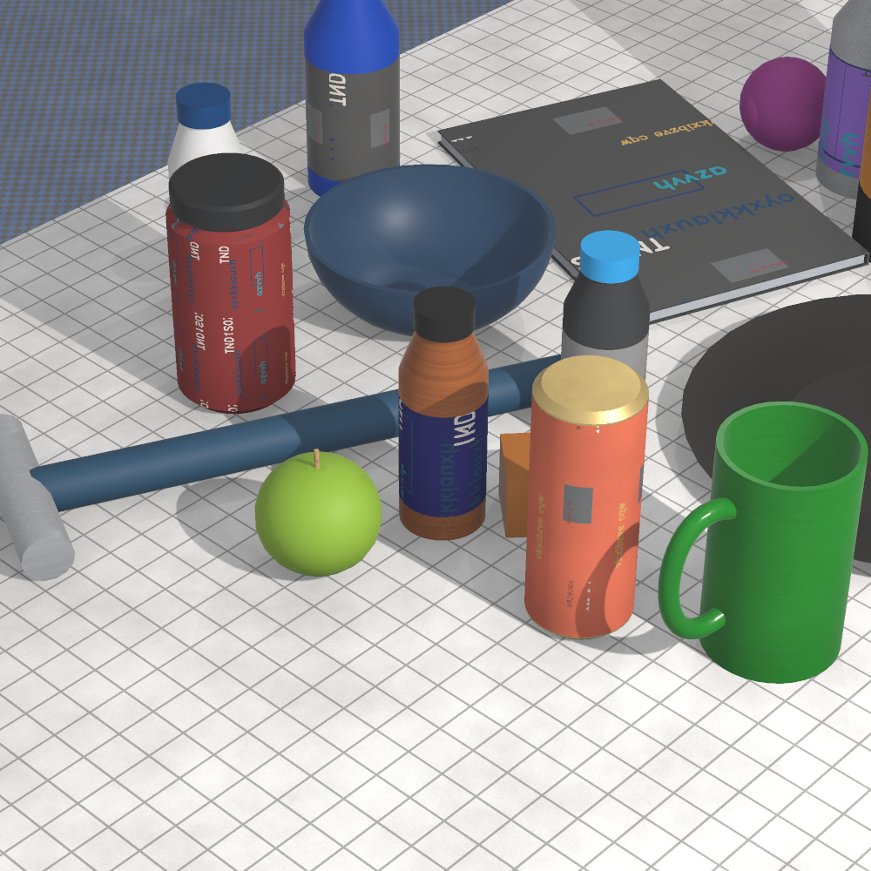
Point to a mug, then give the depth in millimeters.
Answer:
[773,543], 1055 millimeters

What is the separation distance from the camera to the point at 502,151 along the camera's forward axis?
1493 millimetres

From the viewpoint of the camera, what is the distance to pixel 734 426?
3.554ft

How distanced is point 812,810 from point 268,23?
2.865 meters

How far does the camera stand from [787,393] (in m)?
1.286

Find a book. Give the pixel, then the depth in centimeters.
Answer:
(660,195), 145.0 centimeters

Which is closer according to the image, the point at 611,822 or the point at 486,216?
the point at 611,822

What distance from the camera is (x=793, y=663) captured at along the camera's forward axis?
1.097m

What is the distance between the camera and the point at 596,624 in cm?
111.8

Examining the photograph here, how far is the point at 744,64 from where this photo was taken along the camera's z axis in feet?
5.286

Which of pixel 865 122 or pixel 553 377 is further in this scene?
pixel 865 122

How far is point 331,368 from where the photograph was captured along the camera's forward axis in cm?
131.2

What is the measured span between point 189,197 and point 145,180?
0.924ft

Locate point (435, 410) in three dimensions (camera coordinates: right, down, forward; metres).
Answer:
(0.000, -0.012, 1.142)

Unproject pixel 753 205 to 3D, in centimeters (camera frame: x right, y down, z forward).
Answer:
(19.5, -14.0, 144.0)

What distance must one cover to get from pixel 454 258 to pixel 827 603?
39.7 cm

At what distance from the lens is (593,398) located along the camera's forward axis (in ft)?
3.469

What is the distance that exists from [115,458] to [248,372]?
3.74 inches

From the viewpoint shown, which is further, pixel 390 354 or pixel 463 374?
pixel 390 354
